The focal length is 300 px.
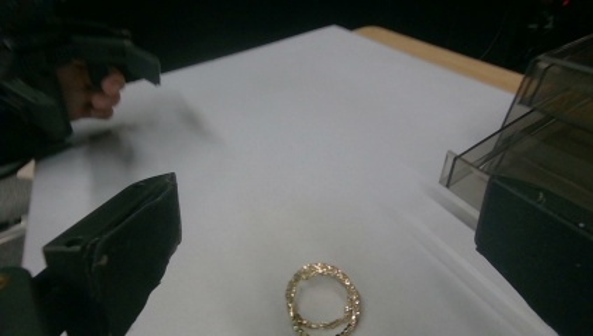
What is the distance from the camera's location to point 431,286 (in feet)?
0.638

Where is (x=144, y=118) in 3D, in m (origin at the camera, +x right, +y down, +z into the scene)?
(-0.191, -0.064, 0.385)

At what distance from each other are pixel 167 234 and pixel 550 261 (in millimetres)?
92

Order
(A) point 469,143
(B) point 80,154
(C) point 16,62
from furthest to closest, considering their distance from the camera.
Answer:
1. (B) point 80,154
2. (A) point 469,143
3. (C) point 16,62

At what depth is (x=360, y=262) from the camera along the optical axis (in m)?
0.212

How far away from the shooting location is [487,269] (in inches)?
7.86

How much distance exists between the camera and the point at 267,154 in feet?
1.014

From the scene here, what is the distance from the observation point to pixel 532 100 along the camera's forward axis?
20.5 cm

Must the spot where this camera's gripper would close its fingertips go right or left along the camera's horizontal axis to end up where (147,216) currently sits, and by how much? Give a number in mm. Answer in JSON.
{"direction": "left", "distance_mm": 44}

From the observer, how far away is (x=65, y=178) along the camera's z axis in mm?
307

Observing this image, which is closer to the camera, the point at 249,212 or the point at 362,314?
the point at 362,314

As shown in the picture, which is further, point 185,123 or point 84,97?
point 185,123

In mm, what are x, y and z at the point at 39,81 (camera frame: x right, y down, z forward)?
(-215, -73, 253)

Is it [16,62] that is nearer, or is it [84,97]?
[16,62]

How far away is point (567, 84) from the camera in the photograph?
186 mm

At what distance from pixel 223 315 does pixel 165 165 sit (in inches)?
6.87

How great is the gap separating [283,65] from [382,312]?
387mm

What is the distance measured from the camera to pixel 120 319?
62 mm

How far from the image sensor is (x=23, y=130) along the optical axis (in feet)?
1.038

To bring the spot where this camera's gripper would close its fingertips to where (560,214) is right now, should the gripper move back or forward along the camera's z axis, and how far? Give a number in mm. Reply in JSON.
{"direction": "back", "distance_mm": 45}

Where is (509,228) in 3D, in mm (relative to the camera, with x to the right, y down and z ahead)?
(56, 16, 78)

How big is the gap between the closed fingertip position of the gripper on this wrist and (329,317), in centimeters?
11.1

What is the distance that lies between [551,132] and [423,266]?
124mm

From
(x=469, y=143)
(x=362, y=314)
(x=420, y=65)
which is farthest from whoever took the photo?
(x=420, y=65)

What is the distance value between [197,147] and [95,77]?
11.6 cm

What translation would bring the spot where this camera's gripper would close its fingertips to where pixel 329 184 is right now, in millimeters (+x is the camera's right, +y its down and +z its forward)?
(21, 5, 158)

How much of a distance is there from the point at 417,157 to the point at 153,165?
0.862 ft
